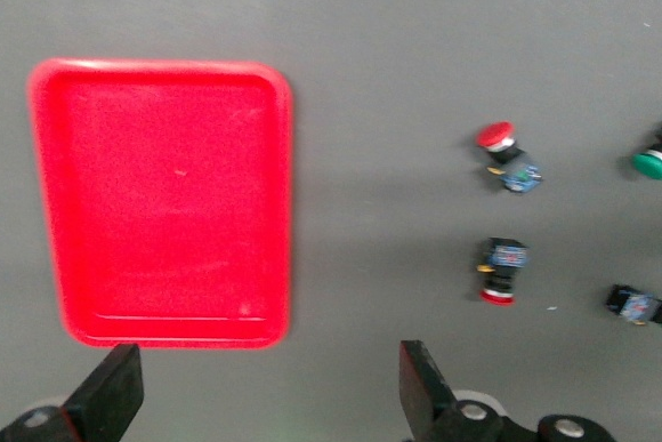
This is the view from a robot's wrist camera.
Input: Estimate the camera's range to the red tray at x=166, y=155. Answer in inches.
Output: 19.4 inches
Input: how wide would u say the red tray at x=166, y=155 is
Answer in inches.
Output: 10.6 inches
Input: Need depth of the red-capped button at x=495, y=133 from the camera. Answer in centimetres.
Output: 47.3 centimetres
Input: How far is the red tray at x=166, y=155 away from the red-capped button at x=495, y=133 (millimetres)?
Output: 361 millimetres
